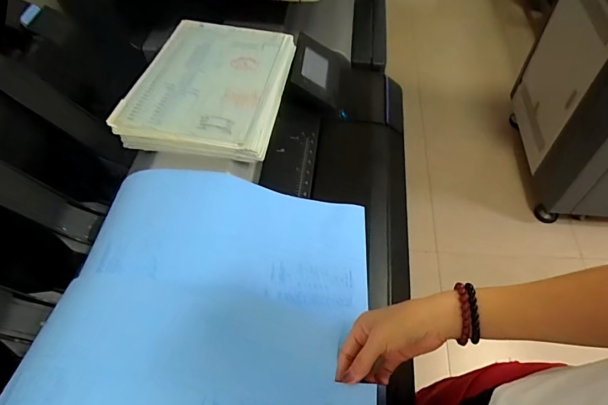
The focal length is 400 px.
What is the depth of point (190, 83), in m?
0.66
